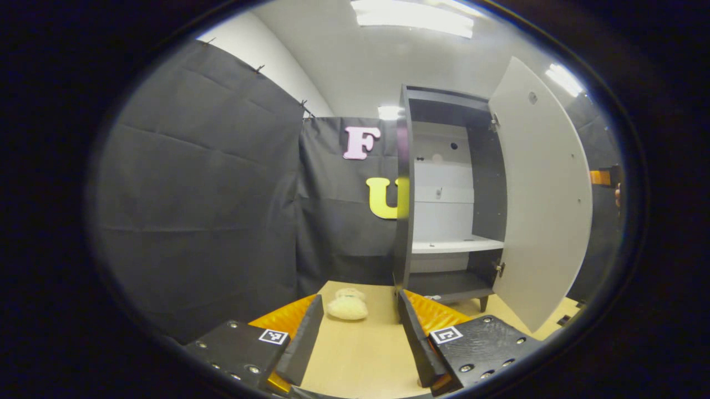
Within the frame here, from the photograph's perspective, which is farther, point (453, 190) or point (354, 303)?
point (453, 190)

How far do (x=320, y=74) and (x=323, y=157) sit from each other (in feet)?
5.45

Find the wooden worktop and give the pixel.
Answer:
(355, 360)

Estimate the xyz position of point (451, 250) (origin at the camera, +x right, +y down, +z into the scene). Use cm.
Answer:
(31.8, 17.9, 50.3)

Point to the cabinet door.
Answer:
[541, 194]

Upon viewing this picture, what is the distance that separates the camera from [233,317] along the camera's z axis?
60.0 centimetres

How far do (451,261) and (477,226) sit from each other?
9.32 inches

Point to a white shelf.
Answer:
[456, 244]

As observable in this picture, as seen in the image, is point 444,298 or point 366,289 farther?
point 366,289

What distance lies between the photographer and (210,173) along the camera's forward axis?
63.8 centimetres

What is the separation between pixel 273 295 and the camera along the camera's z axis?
91.6cm

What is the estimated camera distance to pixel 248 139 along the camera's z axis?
0.86 meters

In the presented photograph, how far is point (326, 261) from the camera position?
1216mm

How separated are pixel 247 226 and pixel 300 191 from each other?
1.731 ft

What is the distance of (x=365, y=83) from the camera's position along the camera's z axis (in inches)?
79.70

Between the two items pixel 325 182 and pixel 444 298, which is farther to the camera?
pixel 325 182

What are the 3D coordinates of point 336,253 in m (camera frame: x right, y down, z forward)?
(-0.133, 0.413, 1.221)

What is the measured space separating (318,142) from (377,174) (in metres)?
0.58

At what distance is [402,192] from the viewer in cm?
69.0

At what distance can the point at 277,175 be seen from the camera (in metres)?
1.12

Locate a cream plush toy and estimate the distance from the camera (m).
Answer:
(347,305), 0.593 m
